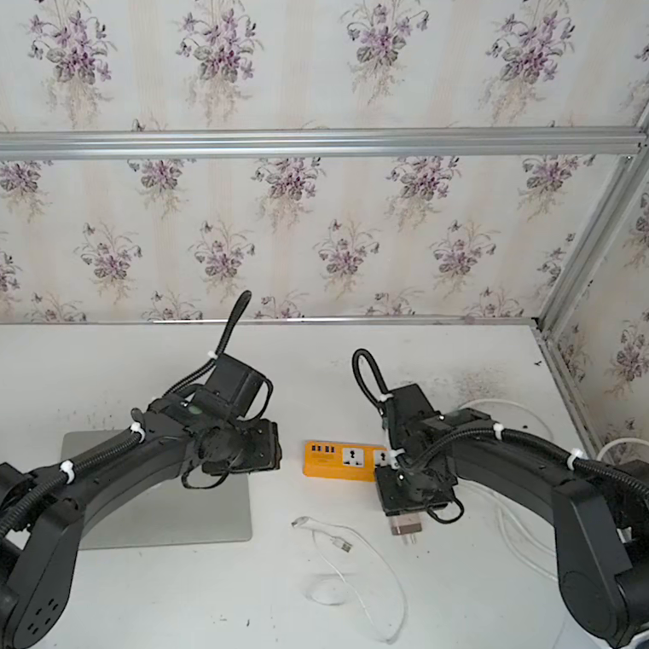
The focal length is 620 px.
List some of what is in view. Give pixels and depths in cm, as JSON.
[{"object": "silver closed laptop", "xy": [221, 514], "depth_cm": 95.7}]
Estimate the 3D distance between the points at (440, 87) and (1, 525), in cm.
86.3
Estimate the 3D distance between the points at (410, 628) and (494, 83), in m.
0.81
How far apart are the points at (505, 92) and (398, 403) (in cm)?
52.9
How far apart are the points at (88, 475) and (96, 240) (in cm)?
68.4
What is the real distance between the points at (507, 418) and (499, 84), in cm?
53.7
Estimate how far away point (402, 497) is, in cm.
85.5
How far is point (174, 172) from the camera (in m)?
1.03
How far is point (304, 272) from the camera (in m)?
1.18
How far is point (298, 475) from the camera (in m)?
1.01
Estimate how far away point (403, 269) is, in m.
1.18
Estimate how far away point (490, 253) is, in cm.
116.3
